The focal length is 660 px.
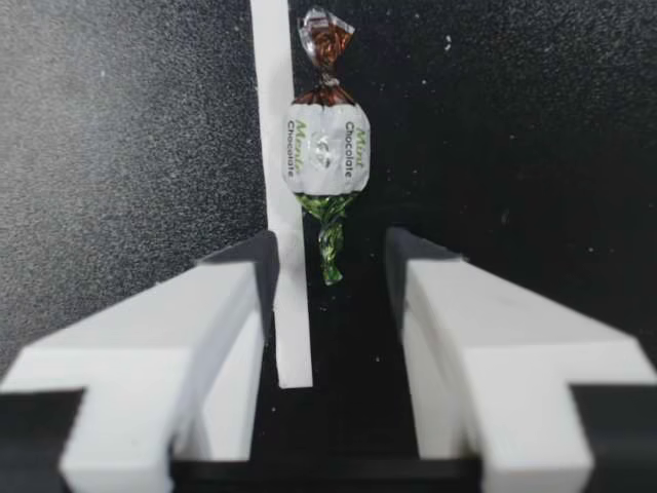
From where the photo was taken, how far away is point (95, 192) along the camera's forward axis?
16.6 centimetres

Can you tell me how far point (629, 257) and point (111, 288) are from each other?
0.13m

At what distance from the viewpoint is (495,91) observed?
161 millimetres

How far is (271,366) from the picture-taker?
6.70 inches

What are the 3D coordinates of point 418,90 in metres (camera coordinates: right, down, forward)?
(0.023, -0.041, 0.162)

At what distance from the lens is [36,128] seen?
0.17 meters

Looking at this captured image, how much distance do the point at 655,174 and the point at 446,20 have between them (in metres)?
0.06

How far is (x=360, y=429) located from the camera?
17.1 cm

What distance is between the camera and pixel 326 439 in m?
0.17

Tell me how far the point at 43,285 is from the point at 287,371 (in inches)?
2.64

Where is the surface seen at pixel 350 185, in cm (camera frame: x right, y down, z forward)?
(0.6, -1.7, 15.8)

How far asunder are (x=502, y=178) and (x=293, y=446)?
0.09m

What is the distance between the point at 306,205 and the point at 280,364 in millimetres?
42

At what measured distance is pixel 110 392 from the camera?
0.06 metres

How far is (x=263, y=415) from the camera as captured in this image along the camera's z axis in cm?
17.1

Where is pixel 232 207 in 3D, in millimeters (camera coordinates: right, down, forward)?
(-23, -12, 166)

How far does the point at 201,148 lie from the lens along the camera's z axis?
164 mm

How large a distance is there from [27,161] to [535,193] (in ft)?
0.42
